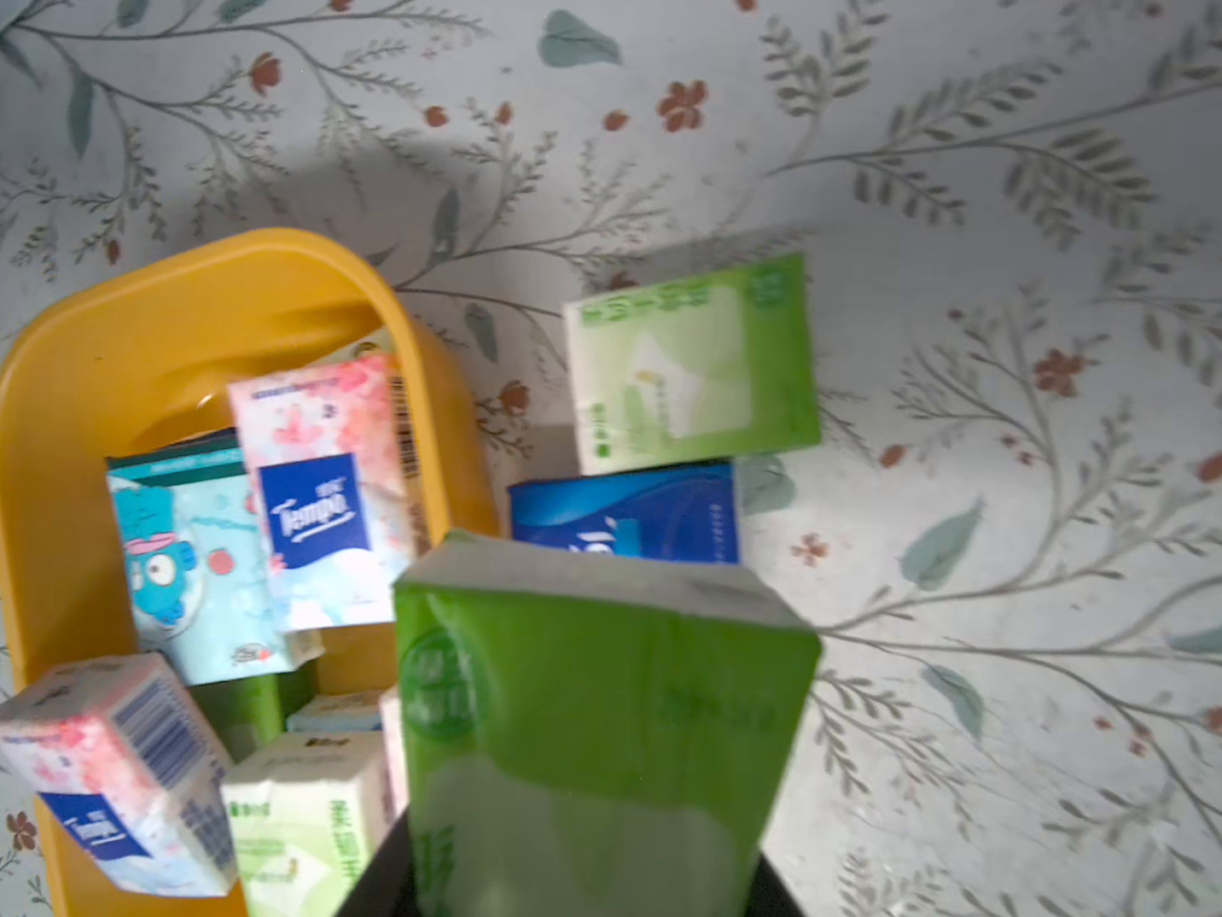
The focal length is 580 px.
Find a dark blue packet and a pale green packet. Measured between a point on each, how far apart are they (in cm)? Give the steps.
Dark blue packet: pixel (622, 513), depth ~ 18.1 cm
Pale green packet: pixel (694, 363), depth ~ 17.3 cm
Offset across the image ~ 4.8 cm
Depth offset = 18.1 - 17.3 = 0.8 cm
Total distance = sqrt(offset across the image**2 + depth offset**2) = sqrt(4.8**2 + 0.8**2) = 4.9 cm
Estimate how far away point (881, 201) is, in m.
0.186
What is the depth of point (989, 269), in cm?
18.0
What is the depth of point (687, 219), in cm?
20.0
